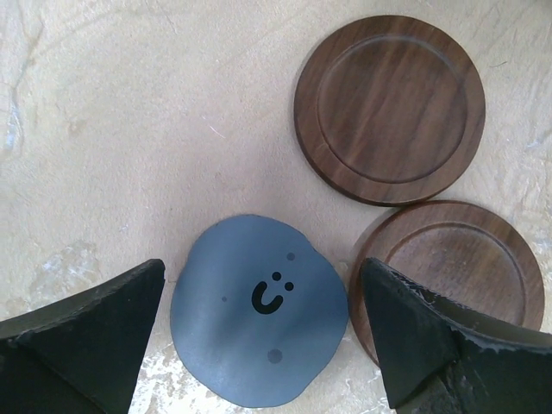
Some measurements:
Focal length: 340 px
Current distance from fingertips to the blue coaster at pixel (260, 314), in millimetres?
About 27 mm from the blue coaster at pixel (260, 314).
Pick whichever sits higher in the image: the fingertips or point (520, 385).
In the image, the fingertips appear higher than point (520, 385).
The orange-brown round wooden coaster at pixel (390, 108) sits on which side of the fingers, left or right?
Right, that's it.
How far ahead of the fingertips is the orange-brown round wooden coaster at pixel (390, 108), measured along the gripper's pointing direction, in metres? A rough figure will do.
0.06 m.
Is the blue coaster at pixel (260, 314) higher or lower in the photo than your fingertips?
The blue coaster at pixel (260, 314) is lower in the photo.
